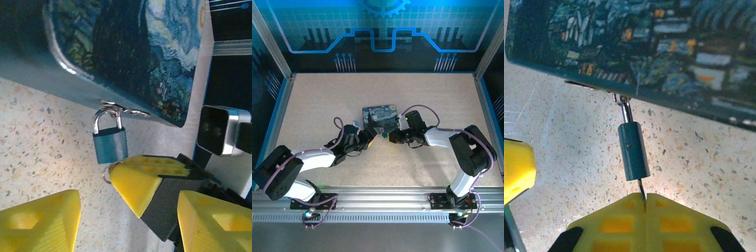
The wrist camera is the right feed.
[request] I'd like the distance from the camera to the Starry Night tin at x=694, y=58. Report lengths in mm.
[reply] 39 millimetres
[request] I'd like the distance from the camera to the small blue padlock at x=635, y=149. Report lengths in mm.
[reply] 86 millimetres
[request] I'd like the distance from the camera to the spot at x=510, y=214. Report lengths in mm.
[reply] 355 millimetres
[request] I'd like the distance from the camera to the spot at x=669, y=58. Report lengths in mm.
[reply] 43 millimetres
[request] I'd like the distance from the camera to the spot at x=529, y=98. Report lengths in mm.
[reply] 314 millimetres
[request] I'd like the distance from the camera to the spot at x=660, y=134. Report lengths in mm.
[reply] 135 millimetres
